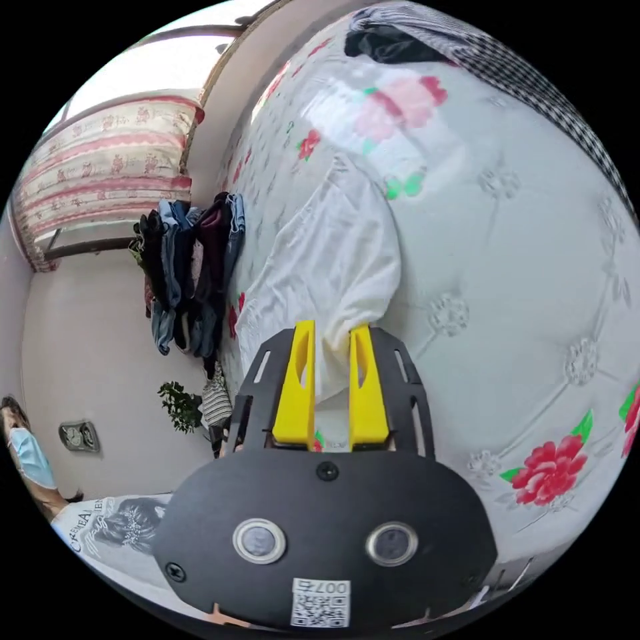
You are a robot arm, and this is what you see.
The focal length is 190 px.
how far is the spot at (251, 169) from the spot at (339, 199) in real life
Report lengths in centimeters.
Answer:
roughly 53.2 centimeters
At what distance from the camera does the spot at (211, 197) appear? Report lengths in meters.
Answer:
1.121 meters or so.
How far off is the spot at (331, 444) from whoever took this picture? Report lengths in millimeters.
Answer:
I'd say 211 millimeters.
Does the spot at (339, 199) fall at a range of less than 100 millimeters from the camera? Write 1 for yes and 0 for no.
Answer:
0
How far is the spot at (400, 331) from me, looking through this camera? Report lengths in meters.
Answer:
0.143 meters from the camera.
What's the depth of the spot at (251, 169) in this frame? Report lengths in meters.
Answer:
Roughly 0.455 meters from the viewpoint.
